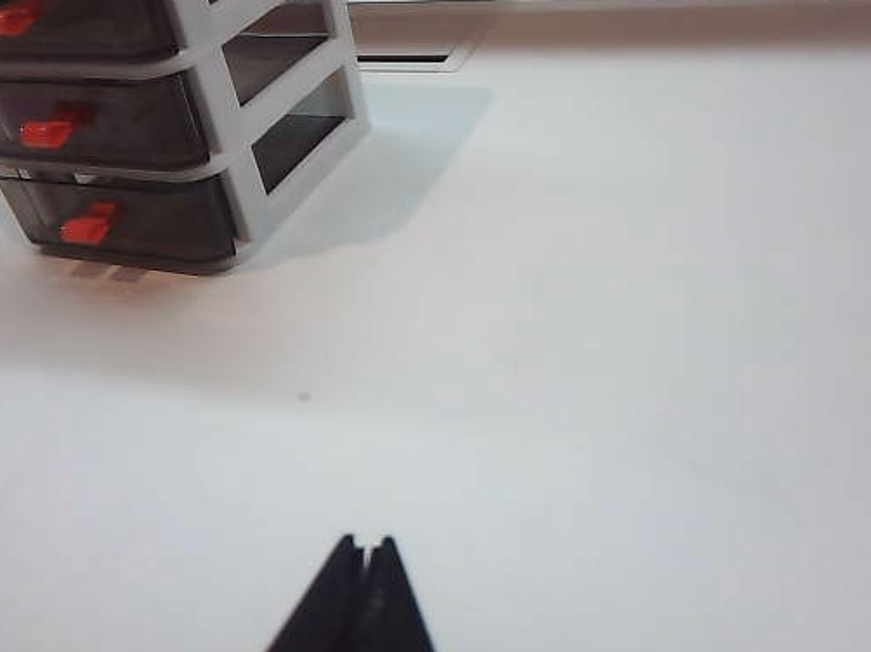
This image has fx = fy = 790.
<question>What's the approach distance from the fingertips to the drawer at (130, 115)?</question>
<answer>246mm</answer>
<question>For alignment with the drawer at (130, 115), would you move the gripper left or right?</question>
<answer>Left</answer>
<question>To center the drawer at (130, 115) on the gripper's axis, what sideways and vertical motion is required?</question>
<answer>Left: 125mm, down: 37mm</answer>
